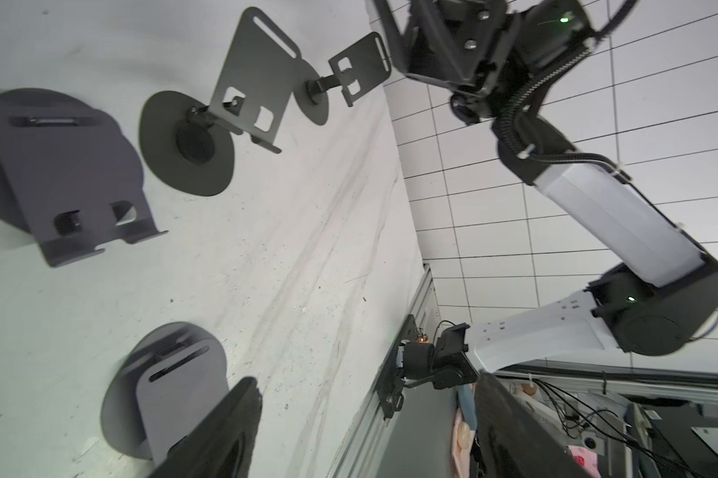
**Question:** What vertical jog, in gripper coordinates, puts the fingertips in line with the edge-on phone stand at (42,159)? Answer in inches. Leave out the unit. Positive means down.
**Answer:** -1.7

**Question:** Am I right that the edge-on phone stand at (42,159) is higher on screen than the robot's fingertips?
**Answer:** yes

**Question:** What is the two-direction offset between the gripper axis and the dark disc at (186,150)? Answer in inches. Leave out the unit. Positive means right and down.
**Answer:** [-5.6, -1.1]

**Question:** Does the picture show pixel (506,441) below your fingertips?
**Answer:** yes

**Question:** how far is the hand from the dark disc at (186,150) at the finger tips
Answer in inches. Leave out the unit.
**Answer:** 9.2

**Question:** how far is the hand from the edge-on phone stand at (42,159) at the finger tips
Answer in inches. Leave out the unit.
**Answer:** 7.9

